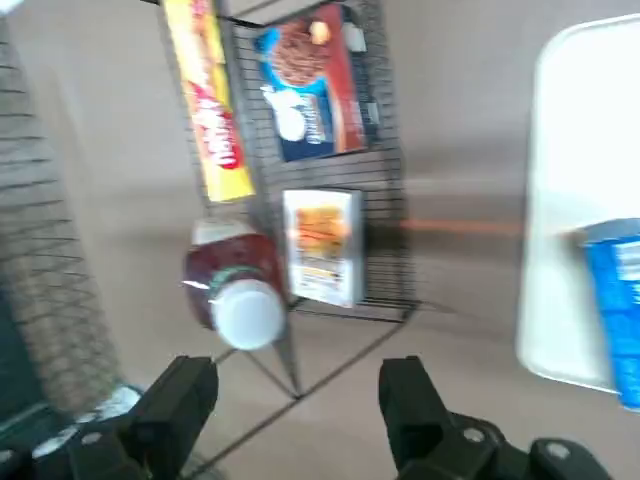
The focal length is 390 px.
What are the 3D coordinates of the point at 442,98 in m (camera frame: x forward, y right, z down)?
(0.434, 0.135, -0.164)

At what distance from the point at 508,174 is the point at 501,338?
0.670 feet

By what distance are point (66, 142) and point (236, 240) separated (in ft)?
2.696

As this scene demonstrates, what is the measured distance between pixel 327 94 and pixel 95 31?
0.565 metres

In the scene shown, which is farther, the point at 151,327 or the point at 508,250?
the point at 151,327

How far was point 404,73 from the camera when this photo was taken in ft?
1.468

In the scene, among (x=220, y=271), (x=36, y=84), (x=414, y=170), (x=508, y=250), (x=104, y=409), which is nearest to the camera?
(x=220, y=271)

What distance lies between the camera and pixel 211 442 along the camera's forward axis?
0.937 metres

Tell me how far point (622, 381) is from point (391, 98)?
0.384m

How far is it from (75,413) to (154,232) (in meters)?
1.040

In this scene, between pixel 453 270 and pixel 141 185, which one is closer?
pixel 453 270

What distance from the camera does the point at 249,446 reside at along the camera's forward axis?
2.800 ft

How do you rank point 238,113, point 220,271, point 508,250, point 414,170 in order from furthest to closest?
point 414,170
point 508,250
point 238,113
point 220,271

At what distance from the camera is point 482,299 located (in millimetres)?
479

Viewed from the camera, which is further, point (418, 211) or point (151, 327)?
point (151, 327)

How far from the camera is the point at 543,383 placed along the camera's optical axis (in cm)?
46.9

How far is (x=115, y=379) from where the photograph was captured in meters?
1.131

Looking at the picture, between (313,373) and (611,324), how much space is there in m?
0.453

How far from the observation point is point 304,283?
559 mm

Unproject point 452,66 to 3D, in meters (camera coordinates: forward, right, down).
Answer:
(0.419, 0.141, -0.194)

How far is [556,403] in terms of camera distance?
1.536 ft

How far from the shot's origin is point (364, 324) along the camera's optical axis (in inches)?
23.05

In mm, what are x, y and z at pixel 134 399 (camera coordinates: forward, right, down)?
(1094, -538, 444)
